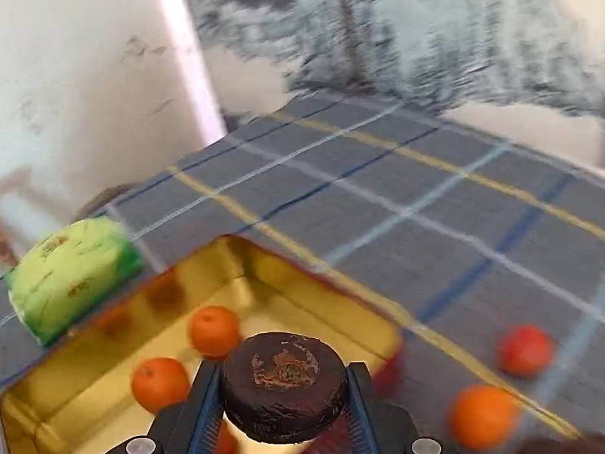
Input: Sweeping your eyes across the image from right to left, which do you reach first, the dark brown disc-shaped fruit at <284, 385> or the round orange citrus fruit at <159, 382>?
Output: the dark brown disc-shaped fruit
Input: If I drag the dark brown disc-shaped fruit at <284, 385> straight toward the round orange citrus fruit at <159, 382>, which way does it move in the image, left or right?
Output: left
